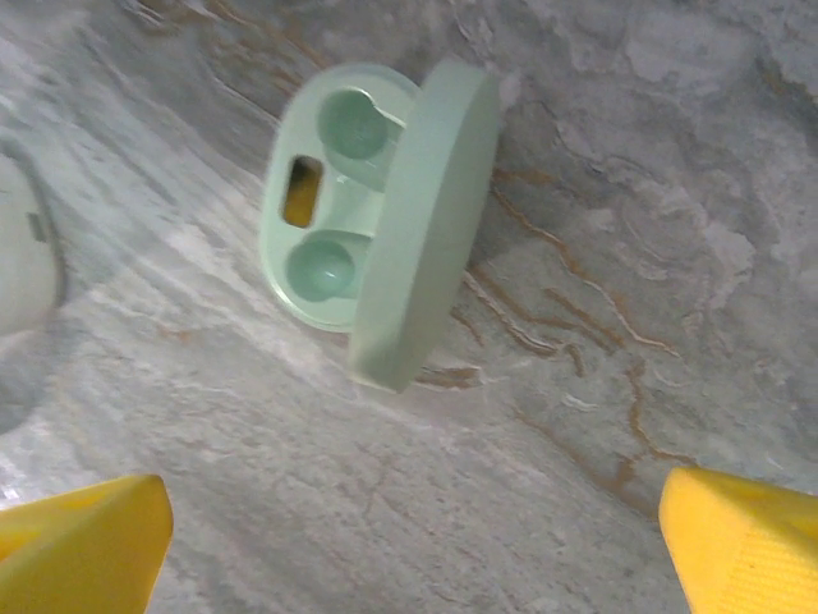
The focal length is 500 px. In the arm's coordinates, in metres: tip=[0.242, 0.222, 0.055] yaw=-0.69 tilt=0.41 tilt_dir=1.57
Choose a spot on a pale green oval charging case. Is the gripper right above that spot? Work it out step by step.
Pale green oval charging case: pixel (373, 267)
Going straight down, the gripper lands at: (456, 421)
Offset right in the image ~ -0.002 m
Offset up in the image ~ 0.044 m
Image right, in the arm's axes = (cos(yaw), sin(yaw)) = (cos(-0.69), sin(-0.69)) = (0.771, -0.637)
Image up, in the arm's axes = (-sin(yaw), cos(yaw)) = (0.637, 0.771)
Move = offset right * image right + offset up * image up = -0.002 * (0.771, -0.637) + 0.044 * (0.637, 0.771) = (0.026, 0.035) m
Goal = tip + move = (0.242, 0.222) + (0.026, 0.035) = (0.268, 0.257) m
Distance to move = sqrt(0.026**2 + 0.035**2) = 0.044 m
Lined up (within 0.02 m)? 0.044 >= 0.02, so no
